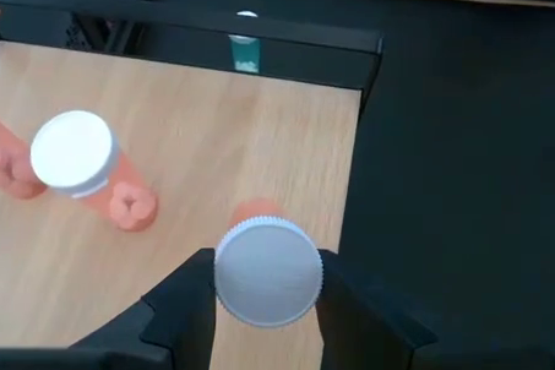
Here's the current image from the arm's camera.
If a sideways scanning beam hits the white cap @ 268,261 after the pink-orange bottle @ 81,163, is it travelling toward the left or right?
1: left
2: right
2
Which one, the white cap @ 268,261 or the pink-orange bottle @ 81,163, is not the leftmost of the two?
1: the white cap
2: the pink-orange bottle
1
